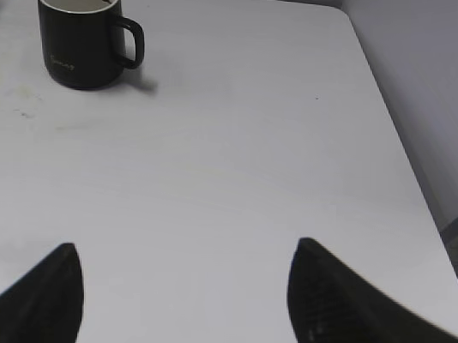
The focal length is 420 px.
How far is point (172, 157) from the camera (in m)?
0.416
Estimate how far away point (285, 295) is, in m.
0.342
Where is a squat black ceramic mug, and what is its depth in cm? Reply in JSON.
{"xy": [81, 27], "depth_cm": 40.1}
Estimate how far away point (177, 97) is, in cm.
47.0
